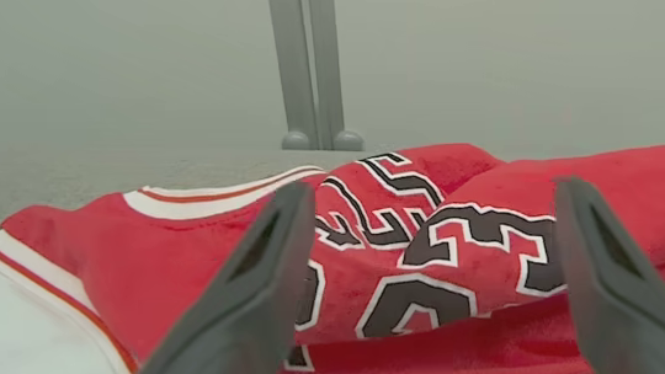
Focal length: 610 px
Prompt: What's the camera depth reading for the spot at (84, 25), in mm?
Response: around 798 millimeters

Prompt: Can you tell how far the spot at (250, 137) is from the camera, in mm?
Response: around 824 millimeters

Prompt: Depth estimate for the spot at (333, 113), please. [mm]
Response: around 790 millimeters

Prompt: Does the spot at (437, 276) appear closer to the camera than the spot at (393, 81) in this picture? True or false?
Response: true

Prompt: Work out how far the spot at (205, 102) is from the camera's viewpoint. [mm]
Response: around 818 millimeters

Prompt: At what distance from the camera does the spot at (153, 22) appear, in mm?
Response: around 776 millimeters

